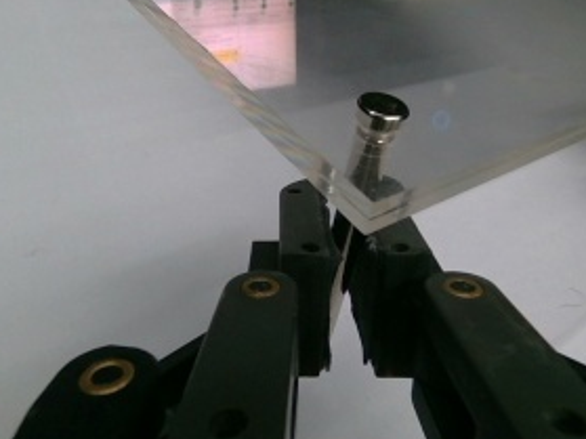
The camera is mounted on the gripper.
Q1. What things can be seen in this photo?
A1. A black gripper, a clear plastic sheet, a shiny metal pin near its corner, and a pale surface behind them.

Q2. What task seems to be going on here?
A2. Handling a clear sheet with a metal pin

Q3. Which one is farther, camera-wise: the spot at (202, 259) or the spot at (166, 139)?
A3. spot at (166, 139)

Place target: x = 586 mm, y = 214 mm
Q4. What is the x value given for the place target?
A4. The x value given for the place target is 586 mm.

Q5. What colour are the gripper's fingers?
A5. Black

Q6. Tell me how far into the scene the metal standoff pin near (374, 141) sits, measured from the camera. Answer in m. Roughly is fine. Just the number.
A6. 0.09

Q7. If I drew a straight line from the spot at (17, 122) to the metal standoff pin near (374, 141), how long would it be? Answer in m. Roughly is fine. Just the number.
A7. 0.12

